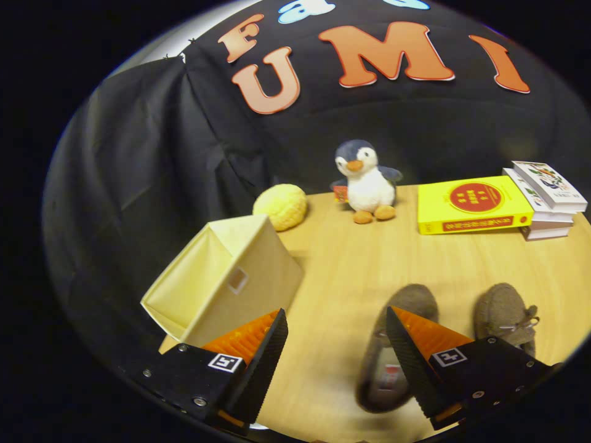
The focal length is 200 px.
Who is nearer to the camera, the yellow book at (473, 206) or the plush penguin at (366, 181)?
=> yellow book
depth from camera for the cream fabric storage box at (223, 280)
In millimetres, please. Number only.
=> 227
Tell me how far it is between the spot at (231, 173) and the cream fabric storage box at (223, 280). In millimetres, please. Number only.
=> 849
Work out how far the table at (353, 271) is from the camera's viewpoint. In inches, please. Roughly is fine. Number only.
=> 15
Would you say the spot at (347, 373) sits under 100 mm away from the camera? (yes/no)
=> No
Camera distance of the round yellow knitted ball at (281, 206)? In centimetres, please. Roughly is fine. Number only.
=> 54
